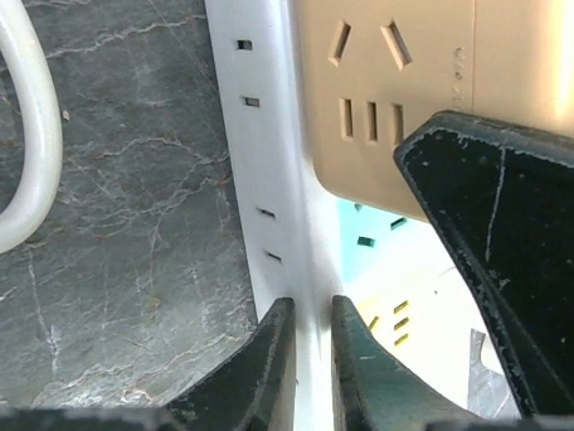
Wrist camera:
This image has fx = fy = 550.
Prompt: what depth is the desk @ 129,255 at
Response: Roughly 13.8 cm.

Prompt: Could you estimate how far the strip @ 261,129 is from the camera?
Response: Its depth is about 13.2 cm.

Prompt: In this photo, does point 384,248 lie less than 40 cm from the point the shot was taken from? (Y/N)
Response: Y.

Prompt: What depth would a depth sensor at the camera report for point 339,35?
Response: About 10.7 cm from the camera.

